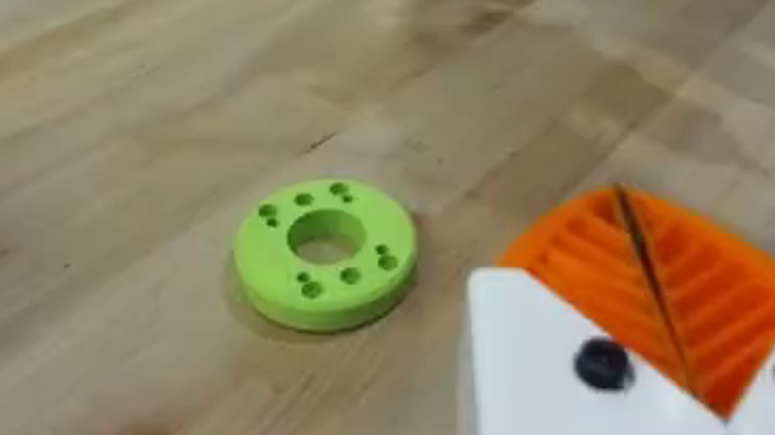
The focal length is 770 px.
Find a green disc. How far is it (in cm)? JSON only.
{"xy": [325, 238], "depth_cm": 39.8}
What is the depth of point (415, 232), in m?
0.411
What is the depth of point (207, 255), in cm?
39.3
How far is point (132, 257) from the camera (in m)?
0.390
